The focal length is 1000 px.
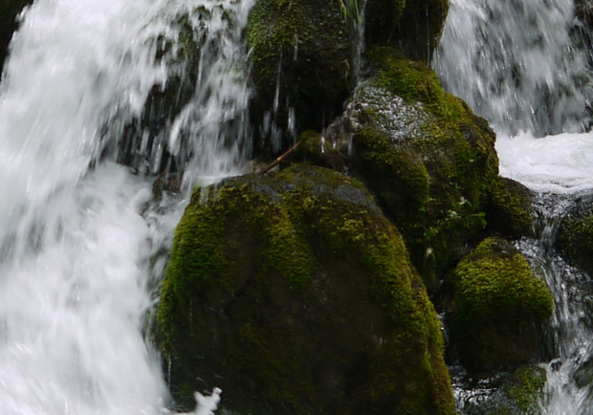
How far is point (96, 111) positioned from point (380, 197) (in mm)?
1569

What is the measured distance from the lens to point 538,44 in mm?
6437

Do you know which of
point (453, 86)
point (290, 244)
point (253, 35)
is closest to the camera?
point (290, 244)

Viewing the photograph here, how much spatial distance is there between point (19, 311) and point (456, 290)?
2002 mm

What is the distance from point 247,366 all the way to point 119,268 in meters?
0.84

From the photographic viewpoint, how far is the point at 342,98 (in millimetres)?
4902

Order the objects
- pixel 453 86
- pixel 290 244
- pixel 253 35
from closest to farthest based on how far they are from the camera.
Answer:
1. pixel 290 244
2. pixel 253 35
3. pixel 453 86

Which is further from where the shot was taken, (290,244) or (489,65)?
(489,65)

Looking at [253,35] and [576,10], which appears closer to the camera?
[253,35]

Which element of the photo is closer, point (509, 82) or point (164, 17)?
point (164, 17)

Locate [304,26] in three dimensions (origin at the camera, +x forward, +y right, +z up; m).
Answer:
(4.89, 0.04, 0.89)

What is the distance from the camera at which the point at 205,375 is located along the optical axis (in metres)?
4.29

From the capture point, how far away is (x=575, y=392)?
14.5 feet

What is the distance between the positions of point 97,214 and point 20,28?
133 centimetres

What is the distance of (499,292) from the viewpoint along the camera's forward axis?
4.44 m

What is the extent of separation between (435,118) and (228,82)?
3.43ft

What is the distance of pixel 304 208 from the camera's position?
13.9 ft

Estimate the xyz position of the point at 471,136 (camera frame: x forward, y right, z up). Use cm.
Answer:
(485, 86, 35)

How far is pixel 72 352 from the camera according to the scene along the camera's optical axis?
4.45 m

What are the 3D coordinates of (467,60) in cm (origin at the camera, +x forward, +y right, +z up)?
(609, 105, 90)

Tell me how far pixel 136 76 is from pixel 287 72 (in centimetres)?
84

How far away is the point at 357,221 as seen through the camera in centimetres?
421

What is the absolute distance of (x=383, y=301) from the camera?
4.13 m
